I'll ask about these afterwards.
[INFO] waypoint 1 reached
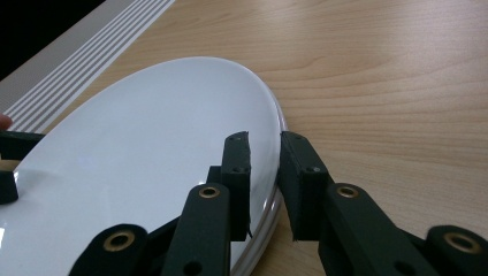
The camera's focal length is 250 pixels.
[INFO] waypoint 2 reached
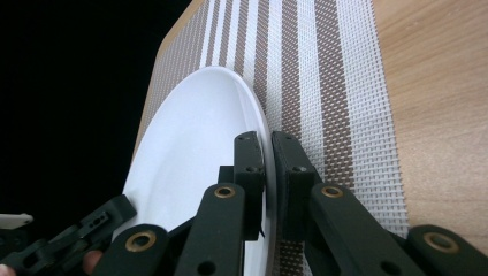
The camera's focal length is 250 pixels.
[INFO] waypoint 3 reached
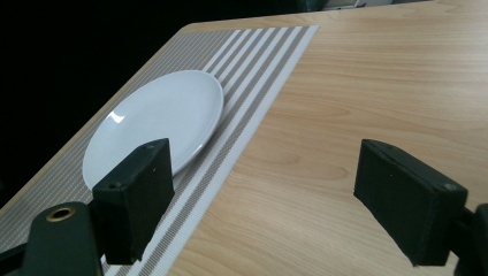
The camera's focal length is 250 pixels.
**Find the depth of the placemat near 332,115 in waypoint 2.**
0.097 m

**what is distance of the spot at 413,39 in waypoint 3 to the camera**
0.255 m

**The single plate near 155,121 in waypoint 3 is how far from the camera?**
0.346 m

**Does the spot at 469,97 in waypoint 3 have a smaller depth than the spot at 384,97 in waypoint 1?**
No

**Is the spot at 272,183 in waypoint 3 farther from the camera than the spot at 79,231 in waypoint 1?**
Yes

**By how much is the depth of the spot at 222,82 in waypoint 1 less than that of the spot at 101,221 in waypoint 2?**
0.027 m

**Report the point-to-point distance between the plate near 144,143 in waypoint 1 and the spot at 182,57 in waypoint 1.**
0.129 m

